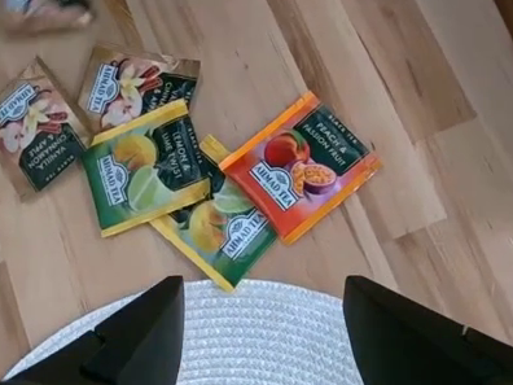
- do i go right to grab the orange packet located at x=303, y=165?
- yes
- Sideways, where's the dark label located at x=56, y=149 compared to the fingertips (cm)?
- 12cm left
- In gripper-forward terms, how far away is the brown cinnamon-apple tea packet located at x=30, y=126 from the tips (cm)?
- approx. 18cm
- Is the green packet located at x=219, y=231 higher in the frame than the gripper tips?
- yes
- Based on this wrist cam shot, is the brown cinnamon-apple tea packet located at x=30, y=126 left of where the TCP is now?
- yes
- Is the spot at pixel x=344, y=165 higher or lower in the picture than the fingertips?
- higher
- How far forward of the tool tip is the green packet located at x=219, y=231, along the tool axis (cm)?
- approx. 14cm
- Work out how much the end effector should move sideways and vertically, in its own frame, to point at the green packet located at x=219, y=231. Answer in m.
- 0.02m left, 0.04m down
